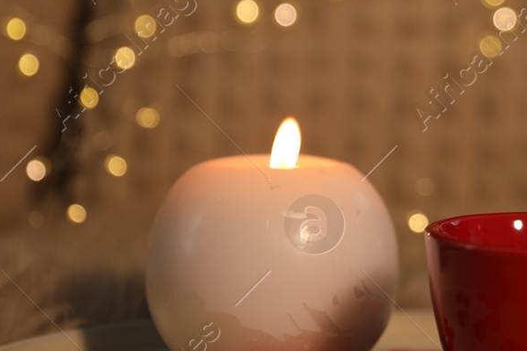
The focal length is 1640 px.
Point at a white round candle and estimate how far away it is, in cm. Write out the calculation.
Position in the image: (272, 266)
Edges: (148, 290), (393, 246)
Size in the image = sqrt((393 - 148)^2 + (290 - 246)^2) = 249 px
Real size: about 8.4 cm
Depth = focal length * real size / size in the image = 1640 * 8.4 / 249 = 55.3 cm
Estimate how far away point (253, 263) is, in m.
0.543
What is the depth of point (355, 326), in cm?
55.4
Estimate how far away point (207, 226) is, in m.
0.549
